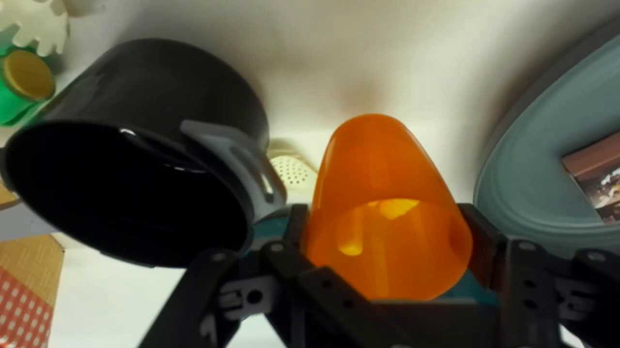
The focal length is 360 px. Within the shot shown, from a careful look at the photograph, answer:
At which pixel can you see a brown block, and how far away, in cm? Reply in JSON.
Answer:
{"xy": [596, 166], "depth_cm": 22.9}

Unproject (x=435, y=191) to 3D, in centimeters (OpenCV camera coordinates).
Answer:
(4.8, 0.6, 13.8)

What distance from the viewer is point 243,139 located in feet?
0.468

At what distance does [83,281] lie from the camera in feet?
1.296

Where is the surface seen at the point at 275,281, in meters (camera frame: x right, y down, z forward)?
(-0.011, 0.034, 0.113)

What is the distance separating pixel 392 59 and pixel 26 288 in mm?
330

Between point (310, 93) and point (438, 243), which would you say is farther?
point (310, 93)

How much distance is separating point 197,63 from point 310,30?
0.063 m

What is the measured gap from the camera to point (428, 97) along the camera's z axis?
0.732 ft

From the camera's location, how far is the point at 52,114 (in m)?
0.137

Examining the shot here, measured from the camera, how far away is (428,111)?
230 millimetres

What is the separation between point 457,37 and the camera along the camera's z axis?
0.196 meters

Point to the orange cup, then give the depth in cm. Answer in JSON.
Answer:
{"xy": [372, 159], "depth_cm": 15.0}

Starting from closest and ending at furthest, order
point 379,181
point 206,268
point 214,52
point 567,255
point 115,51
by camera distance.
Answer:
point 206,268 < point 379,181 < point 115,51 < point 214,52 < point 567,255

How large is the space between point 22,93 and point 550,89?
0.277 m

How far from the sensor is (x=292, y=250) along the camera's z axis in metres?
0.118

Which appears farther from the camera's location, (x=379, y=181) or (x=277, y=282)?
(x=379, y=181)

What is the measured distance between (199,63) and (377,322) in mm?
152

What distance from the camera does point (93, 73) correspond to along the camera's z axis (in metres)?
0.165
